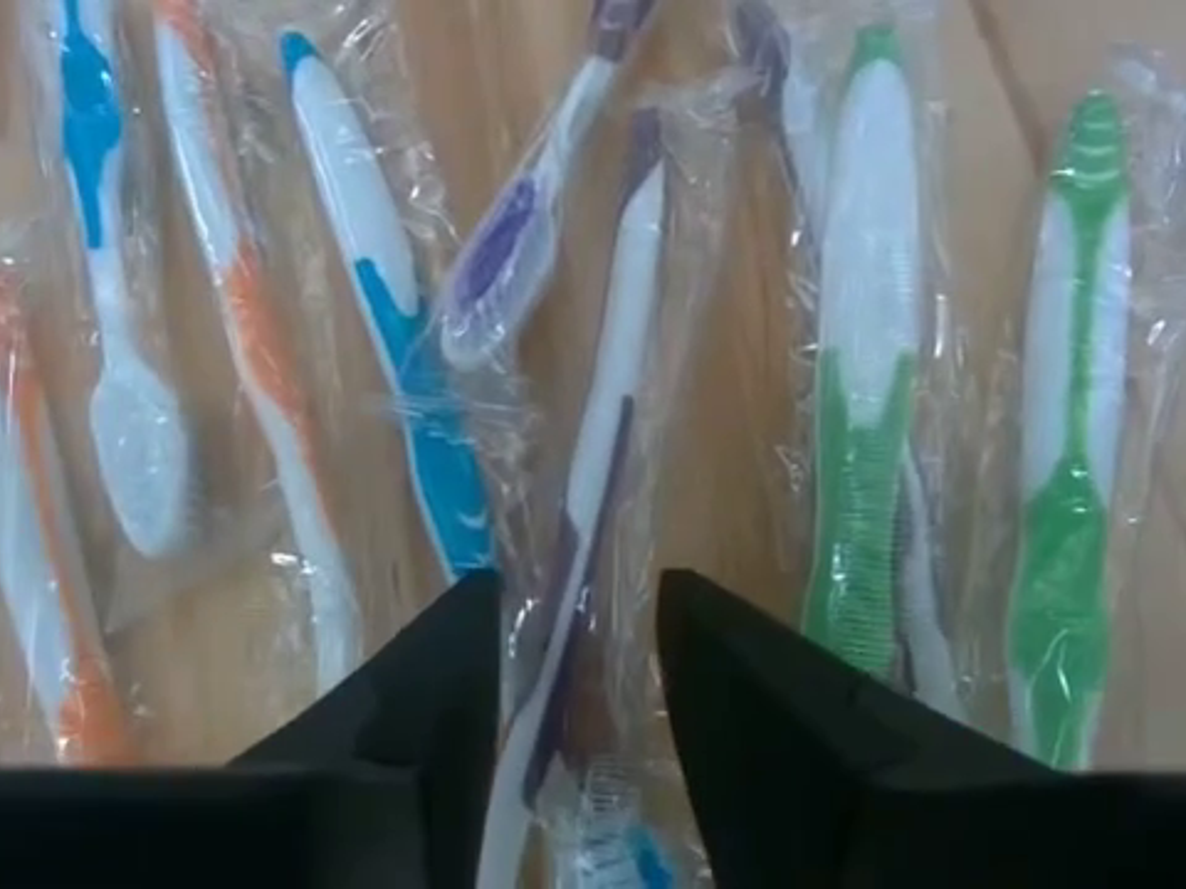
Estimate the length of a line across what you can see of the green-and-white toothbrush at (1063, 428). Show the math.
Actual size ≈ 1.4 cm
Edges: (1025, 426), (1118, 431)
Size in pixels = √((1118 − 1025)² + (431 − 426)²) = 93 px
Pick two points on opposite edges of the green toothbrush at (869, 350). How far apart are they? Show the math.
Actual size ≈ 1.5 cm
Edges: (821, 348), (917, 353)
Size in pixels = √((917 − 821)² + (353 − 348)²) = 96 px
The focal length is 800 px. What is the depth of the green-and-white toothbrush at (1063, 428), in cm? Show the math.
Depth = focal length × actual size ÷ size in pixels = 800 × 1.4 ÷ 93 = 12.0 cm
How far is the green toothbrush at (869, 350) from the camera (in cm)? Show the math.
Depth = focal length × actual size ÷ size in pixels = 800 × 1.5 ÷ 96 = 12.5 cm
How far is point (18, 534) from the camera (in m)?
0.134
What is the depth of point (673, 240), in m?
0.133
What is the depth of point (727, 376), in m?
0.128
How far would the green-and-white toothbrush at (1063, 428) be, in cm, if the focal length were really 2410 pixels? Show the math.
Depth = focal length × actual size ÷ size in pixels = 2410 × 1.4 ÷ 93 = 36.3 cm
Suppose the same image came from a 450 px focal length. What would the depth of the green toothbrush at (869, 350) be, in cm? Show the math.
Depth = focal length × actual size ÷ size in pixels = 450 × 1.5 ÷ 96 = 7.0 cm
